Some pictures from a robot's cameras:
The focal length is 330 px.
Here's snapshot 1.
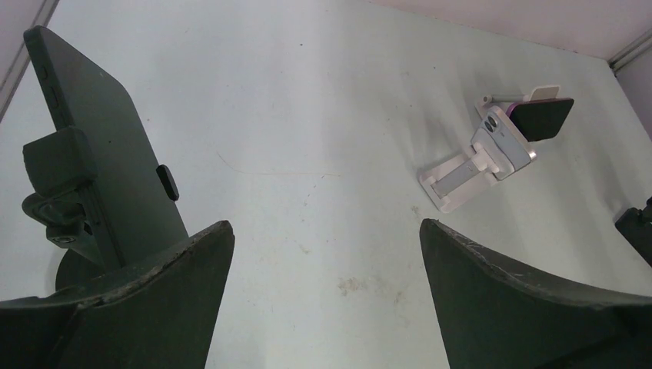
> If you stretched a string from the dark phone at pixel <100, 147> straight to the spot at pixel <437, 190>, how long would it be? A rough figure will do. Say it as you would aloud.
forty centimetres
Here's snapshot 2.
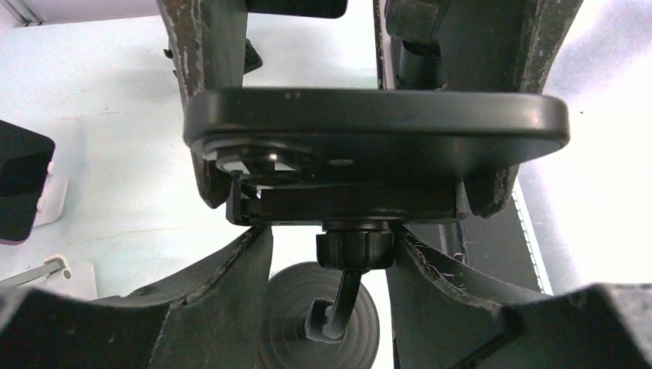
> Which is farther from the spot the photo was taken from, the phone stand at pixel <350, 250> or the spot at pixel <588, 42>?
the spot at pixel <588, 42>
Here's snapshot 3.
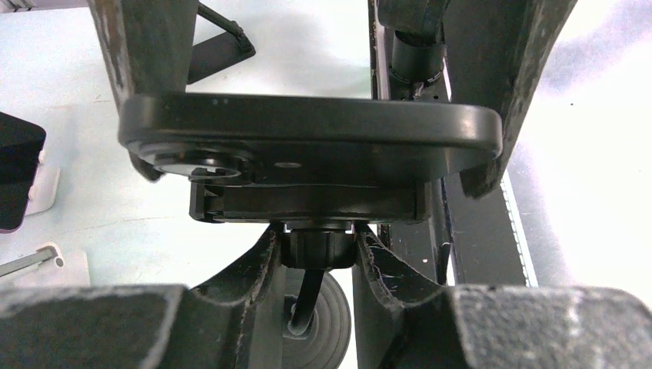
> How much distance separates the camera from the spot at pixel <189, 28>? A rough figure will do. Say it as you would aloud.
eleven centimetres
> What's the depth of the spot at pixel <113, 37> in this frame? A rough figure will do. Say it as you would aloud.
seven centimetres
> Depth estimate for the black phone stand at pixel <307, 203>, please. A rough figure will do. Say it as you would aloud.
ten centimetres
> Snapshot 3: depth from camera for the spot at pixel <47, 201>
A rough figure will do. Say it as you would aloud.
thirty-nine centimetres
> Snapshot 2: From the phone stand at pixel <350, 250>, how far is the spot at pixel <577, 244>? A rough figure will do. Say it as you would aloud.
thirty centimetres
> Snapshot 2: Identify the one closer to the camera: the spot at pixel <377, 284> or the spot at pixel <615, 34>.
the spot at pixel <377, 284>
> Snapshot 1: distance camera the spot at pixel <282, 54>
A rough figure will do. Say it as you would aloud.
fifty-two centimetres
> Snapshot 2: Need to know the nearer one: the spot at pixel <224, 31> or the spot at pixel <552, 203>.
the spot at pixel <224, 31>
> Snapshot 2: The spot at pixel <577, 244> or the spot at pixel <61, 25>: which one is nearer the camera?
the spot at pixel <577, 244>
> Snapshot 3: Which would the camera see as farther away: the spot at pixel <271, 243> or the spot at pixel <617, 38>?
the spot at pixel <617, 38>
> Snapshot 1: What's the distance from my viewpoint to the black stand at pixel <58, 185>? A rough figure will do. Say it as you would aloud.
thirteen centimetres
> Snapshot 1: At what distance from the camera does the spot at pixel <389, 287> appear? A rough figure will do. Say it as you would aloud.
forty centimetres
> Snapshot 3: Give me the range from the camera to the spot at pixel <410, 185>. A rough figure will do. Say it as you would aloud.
ten centimetres
